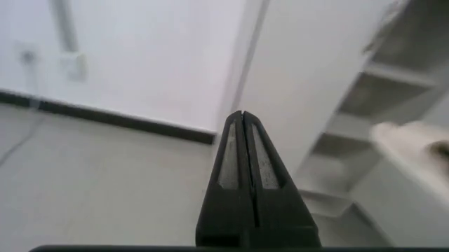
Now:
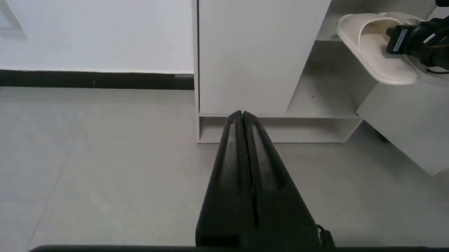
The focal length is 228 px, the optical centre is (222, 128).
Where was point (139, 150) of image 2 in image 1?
[160, 191]
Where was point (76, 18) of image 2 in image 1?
[135, 75]
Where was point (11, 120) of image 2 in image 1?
[56, 142]
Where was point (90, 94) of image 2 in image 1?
[126, 131]
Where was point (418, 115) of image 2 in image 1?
[397, 213]
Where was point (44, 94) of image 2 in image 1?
[87, 124]
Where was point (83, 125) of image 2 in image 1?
[115, 159]
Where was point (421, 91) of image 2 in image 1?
[400, 194]
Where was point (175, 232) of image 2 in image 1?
out of view
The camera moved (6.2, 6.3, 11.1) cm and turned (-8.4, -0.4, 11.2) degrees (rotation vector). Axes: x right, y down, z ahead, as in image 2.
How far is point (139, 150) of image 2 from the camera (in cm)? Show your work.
In image 1: (160, 191)
Lens distortion: small
Corrected for the turn = (160, 191) rotated by (8.4, 0.4, -11.2) degrees = (173, 167)
Disparity in x = 173 - 139 = 34 px
Pixels from centre = 173 - 222 = -49 px
Depth = (focal length × move right - pixels from centre × move ahead) / disparity = (228 × 6.2 - (-49) × 11.1) / 34 = (1413.6 - (-543.9)) / 34 = 1957.5 / 34 = 57.6 cm
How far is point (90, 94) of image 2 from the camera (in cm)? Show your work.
In image 1: (126, 131)
Lens distortion: small
Corrected for the turn = (126, 131) rotated by (8.4, 0.4, -11.2) degrees = (127, 116)
Disparity in x = 127 - 90 = 37 px
Pixels from centre = 127 - 222 = -95 px
Depth = (focal length × move right - pixels from centre × move ahead) / disparity = (228 × 6.2 - (-95) × 11.1) / 37 = (1413.6 - (-1054.5)) / 37 = 2468.1 / 37 = 66.7 cm
